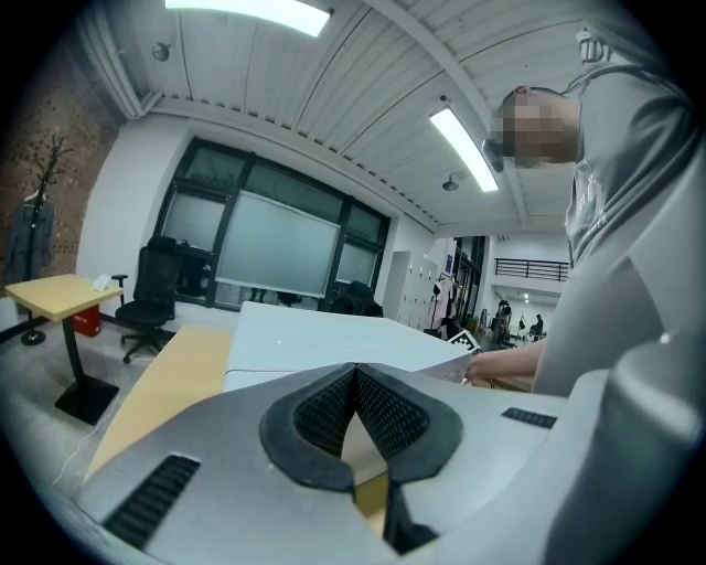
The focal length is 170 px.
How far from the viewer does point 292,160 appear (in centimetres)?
200.3

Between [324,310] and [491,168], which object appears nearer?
[491,168]

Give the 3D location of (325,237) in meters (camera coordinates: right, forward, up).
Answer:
(-0.479, 2.715, 0.739)

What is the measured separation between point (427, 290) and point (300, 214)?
8.595ft

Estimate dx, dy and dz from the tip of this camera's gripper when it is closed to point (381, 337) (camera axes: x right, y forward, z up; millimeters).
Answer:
(47, 220, -61)

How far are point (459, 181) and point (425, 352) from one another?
2793mm

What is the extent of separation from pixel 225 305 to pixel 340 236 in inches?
81.73

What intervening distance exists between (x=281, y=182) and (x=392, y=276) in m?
2.418

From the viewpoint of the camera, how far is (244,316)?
249 mm

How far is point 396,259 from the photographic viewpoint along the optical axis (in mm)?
2892

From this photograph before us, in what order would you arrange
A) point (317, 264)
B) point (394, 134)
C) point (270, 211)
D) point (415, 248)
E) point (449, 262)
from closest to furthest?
point (394, 134)
point (270, 211)
point (317, 264)
point (415, 248)
point (449, 262)

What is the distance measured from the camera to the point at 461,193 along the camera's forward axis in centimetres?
229.1

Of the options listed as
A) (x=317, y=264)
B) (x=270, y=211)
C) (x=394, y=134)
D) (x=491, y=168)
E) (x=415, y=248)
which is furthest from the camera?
(x=415, y=248)

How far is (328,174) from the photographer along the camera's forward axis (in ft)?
7.432

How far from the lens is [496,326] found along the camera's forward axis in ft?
14.683

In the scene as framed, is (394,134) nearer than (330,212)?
Yes

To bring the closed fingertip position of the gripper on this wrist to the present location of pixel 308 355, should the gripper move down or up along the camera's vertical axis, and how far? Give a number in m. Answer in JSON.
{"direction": "down", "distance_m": 0.035}

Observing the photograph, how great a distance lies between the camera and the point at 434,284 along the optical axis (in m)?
3.113

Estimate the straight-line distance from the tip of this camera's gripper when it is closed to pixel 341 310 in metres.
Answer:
1.010

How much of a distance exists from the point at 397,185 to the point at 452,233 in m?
1.742

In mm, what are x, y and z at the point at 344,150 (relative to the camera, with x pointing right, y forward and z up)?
(-142, 2040, 1899)

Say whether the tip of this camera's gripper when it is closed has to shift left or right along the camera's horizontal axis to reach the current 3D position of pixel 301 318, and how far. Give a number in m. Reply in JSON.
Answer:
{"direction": "left", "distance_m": 0.120}

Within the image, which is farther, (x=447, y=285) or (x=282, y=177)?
(x=447, y=285)

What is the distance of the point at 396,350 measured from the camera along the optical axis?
0.883 feet

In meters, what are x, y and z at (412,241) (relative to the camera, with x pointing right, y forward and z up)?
(1.189, 3.289, 0.843)

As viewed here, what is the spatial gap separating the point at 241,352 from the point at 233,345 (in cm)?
1.7

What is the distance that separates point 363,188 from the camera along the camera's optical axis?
255.5 cm
